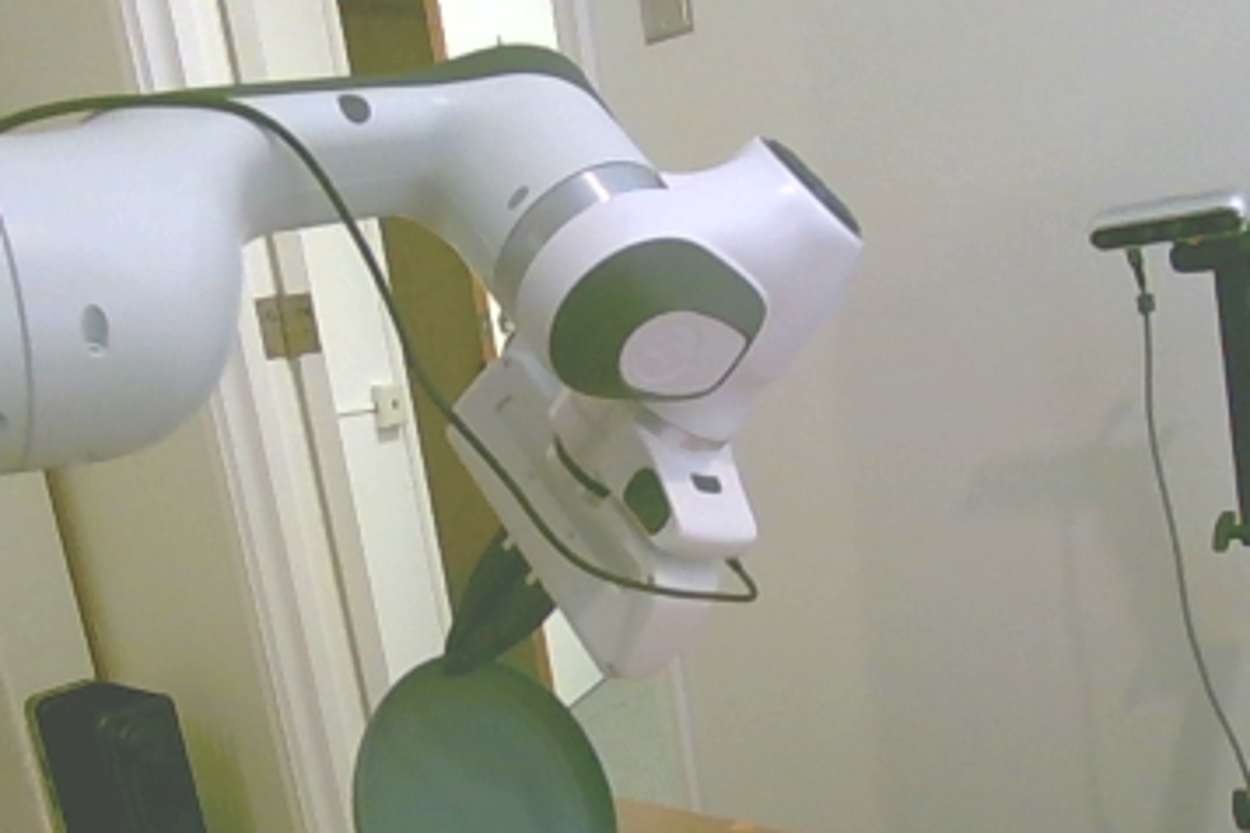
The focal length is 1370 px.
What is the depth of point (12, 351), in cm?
42.0
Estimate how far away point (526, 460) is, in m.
0.752
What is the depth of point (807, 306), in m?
0.652
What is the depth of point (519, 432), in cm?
75.9
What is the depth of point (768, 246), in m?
0.618
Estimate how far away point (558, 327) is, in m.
0.577
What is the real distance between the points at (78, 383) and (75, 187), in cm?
6.2
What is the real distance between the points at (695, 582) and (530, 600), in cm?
11.0
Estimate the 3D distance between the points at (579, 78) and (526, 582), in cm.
26.5
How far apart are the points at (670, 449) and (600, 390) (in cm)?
9.0
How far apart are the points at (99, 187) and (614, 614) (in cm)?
33.5
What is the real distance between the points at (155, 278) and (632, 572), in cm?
30.9
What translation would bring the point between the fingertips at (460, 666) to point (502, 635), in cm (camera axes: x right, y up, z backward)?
3.0, 1.9, 3.2
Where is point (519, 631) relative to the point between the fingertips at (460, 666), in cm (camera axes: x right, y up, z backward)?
3.9, 2.1, 2.6
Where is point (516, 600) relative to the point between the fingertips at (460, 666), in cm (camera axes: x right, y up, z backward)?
4.0, 3.9, 4.6
